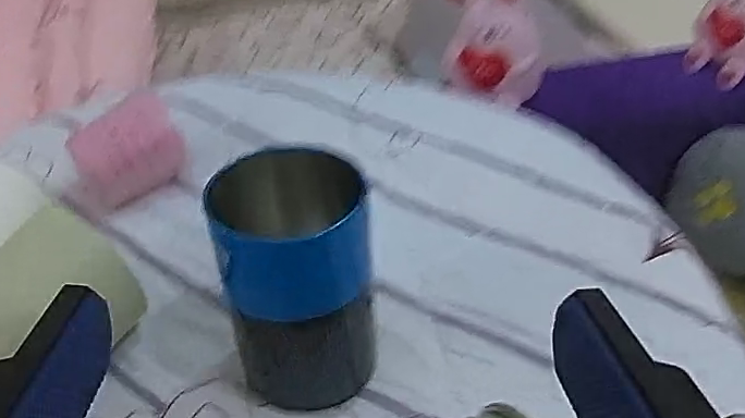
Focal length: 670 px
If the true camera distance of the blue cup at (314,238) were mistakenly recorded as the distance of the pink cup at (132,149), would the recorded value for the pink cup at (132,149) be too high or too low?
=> too low
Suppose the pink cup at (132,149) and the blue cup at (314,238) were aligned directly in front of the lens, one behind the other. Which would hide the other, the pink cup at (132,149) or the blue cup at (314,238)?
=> the blue cup
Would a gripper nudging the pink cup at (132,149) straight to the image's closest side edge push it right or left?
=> left
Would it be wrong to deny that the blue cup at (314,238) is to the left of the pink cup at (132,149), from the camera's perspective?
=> no
